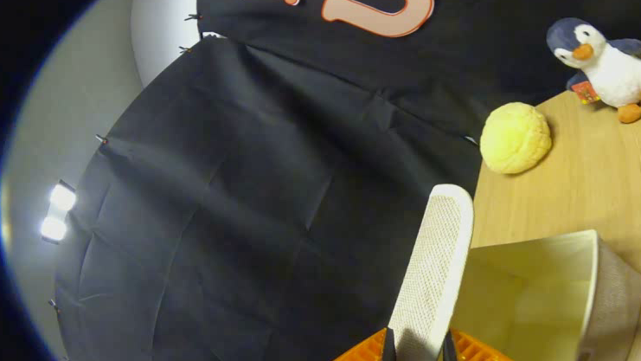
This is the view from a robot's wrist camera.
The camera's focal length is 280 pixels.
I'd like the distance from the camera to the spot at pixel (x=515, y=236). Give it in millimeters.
434 mm
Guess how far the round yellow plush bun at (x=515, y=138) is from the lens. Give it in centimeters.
42.4 cm
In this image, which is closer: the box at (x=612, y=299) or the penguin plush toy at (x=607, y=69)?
the box
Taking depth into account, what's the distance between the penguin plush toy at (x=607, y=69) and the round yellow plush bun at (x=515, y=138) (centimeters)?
23.7 cm
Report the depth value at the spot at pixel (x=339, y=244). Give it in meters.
0.858 m
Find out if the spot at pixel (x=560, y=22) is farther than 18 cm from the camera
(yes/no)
yes
